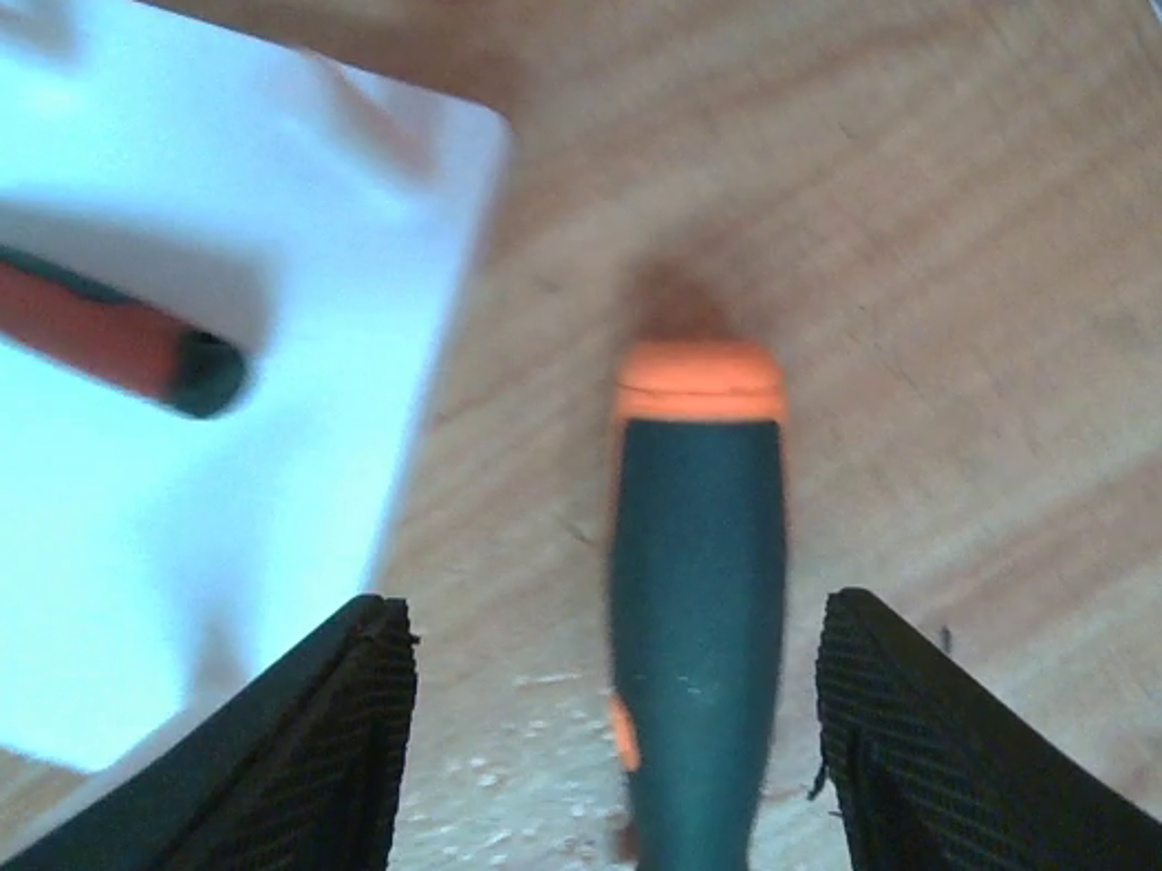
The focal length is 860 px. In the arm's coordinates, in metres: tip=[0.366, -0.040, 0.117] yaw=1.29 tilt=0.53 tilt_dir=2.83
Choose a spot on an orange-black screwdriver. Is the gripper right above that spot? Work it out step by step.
Orange-black screwdriver: pixel (84, 325)
Where the gripper would land: (618, 531)
Offset right in the image ~ -0.100 m
Offset up in the image ~ 0.041 m
Image right, in the arm's axes = (cos(yaw), sin(yaw)) = (cos(1.29), sin(1.29)) = (0.277, 0.961)
Image up, in the arm's axes = (-sin(yaw), cos(yaw)) = (-0.961, 0.277)
Move = offset right * image right + offset up * image up = -0.100 * (0.277, 0.961) + 0.041 * (-0.961, 0.277) = (-0.067, -0.085) m
Goal = tip + move = (0.366, -0.040) + (-0.067, -0.085) = (0.299, -0.125) m
Distance to move = sqrt((-0.067)**2 + (-0.085)**2) = 0.108 m
Lined up (within 0.02 m)? 0.108 >= 0.02, so no
